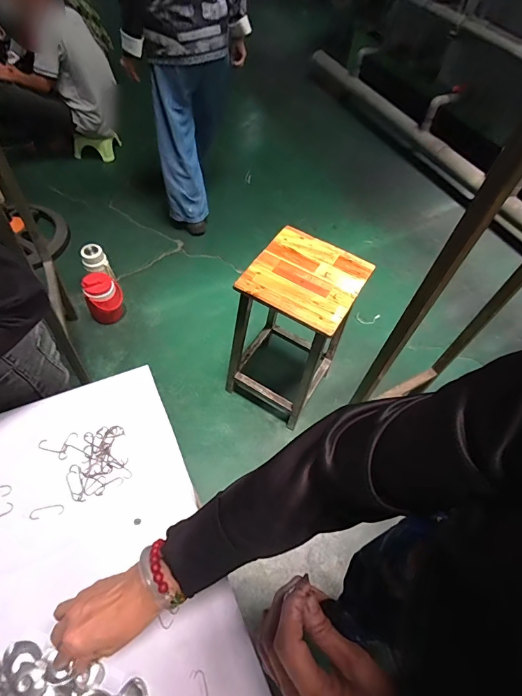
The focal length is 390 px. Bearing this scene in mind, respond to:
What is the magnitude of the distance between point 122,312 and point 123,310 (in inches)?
0.43

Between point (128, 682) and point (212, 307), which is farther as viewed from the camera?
point (212, 307)

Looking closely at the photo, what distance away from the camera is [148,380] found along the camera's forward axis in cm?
65.3

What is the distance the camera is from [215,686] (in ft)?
1.471

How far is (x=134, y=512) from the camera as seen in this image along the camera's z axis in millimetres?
540

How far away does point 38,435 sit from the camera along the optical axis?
1.927ft

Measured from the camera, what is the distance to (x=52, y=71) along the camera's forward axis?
1869mm

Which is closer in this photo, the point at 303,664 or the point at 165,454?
the point at 303,664

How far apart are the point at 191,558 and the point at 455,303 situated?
1.775 meters

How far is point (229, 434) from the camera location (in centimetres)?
141.9

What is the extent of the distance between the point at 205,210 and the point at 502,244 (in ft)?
5.201

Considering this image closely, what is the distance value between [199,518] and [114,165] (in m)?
2.457

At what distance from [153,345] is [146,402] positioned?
38.30 inches

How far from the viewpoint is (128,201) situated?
2054mm

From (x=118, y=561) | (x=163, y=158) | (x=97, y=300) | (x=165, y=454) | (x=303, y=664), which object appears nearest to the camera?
(x=303, y=664)

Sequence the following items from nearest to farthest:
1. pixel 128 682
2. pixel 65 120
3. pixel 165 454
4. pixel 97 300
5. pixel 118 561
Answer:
pixel 128 682 → pixel 118 561 → pixel 165 454 → pixel 97 300 → pixel 65 120

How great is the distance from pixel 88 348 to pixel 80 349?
0.036 metres

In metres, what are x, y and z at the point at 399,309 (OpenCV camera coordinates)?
(0.648, -0.181, 1.822)

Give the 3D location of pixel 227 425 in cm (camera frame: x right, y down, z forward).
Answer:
(-12.2, 28.7, 143.6)

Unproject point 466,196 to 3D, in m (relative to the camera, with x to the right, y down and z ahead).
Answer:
(1.234, -0.912, 2.341)

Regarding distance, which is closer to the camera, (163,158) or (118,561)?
(118,561)

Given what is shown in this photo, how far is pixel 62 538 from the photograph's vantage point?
0.516 meters

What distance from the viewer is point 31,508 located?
1.746 ft
